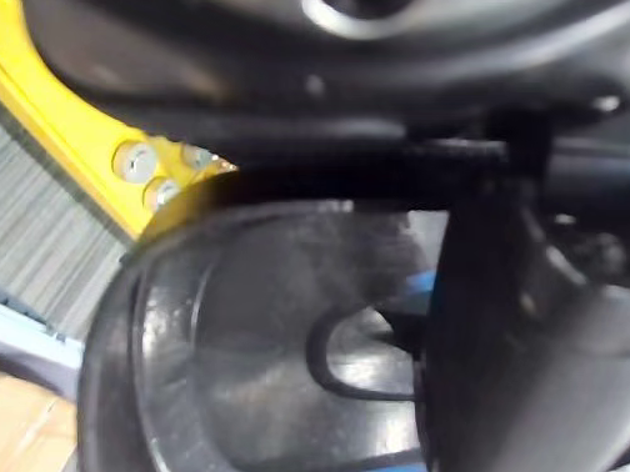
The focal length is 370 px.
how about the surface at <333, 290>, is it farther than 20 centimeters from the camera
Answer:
no
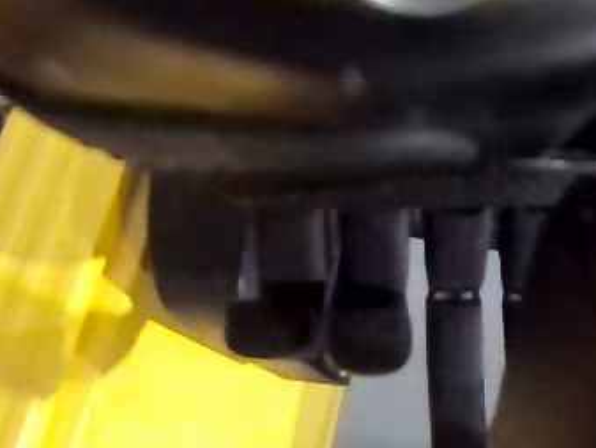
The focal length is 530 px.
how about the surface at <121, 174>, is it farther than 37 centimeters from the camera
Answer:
no
